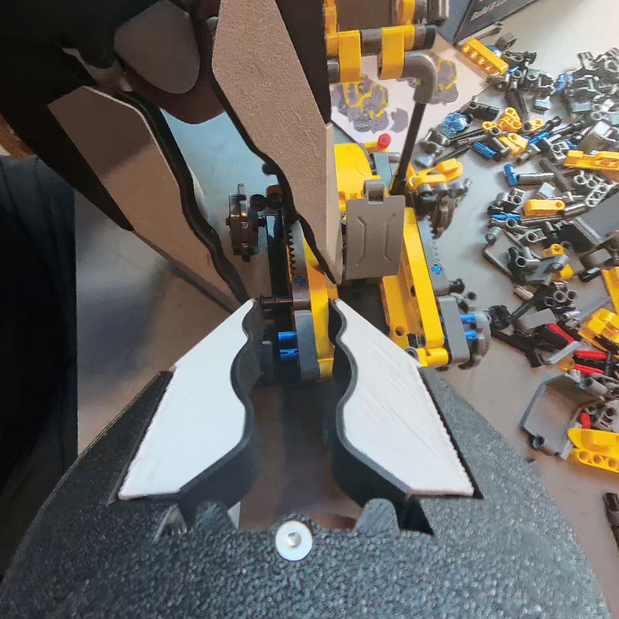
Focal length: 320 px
> How much extra distance from the camera does point 111,227 have compared with point 72,477?
14.7 cm
> Give me the range from the camera to point 14,110.
9.7 cm
> Please report the distance between the lens and point 26,437.
23.9 cm
> Which of point 85,487 or point 476,74 is the shorter distance from the camera?
Point 85,487
> distance camera point 193,84
12.4 cm
